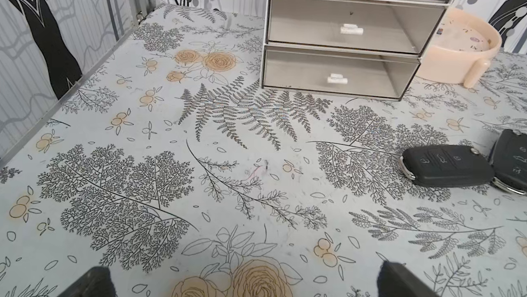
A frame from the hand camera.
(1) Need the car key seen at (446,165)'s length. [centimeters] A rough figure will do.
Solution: 7 centimeters.
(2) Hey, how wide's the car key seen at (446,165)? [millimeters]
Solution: 36 millimeters.
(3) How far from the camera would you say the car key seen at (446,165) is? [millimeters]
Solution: 225 millimeters.
